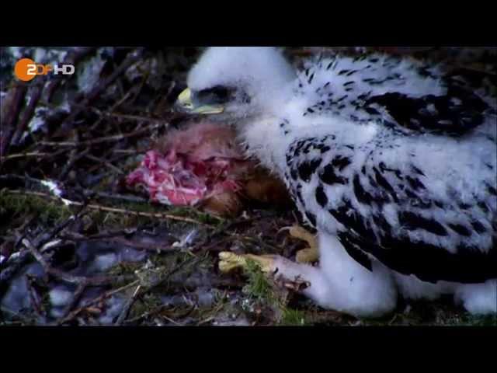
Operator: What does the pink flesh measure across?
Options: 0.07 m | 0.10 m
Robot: 0.10 m
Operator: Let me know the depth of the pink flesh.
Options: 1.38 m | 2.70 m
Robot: 1.38 m
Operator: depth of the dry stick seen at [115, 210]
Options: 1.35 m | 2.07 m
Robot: 1.35 m
